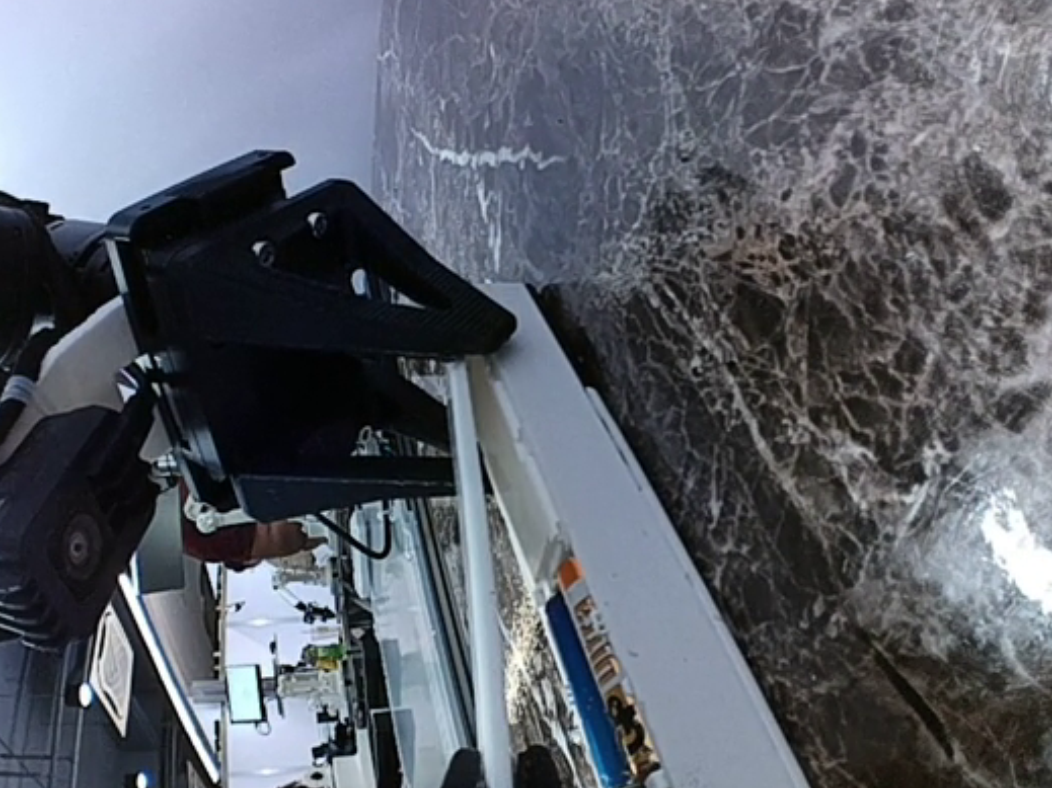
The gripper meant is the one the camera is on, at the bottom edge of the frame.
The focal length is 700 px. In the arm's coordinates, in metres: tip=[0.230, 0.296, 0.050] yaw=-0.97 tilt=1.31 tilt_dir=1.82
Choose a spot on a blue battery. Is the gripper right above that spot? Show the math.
Blue battery: at (605, 746)
Where the gripper would land: (592, 758)
Error right in the image ~ 0.001 m
Error up in the image ~ 0.004 m
Image right, in the arm's axes = (cos(yaw), sin(yaw)) = (cos(-0.97), sin(-0.97)) = (0.565, -0.825)
Image up, in the arm's axes = (-sin(yaw), cos(yaw)) = (0.825, 0.565)
Move = error right * image right + error up * image up = 0.001 * (0.565, -0.825) + 0.004 * (0.825, 0.565) = (0.004, 0.001) m
Target = tip + move = (0.230, 0.296) + (0.004, 0.001) = (0.234, 0.297) m
Length of the move = sqrt(0.004**2 + 0.001**2) = 0.004 m
Lined up (within 0.02 m)? 0.004 < 0.02, so yes
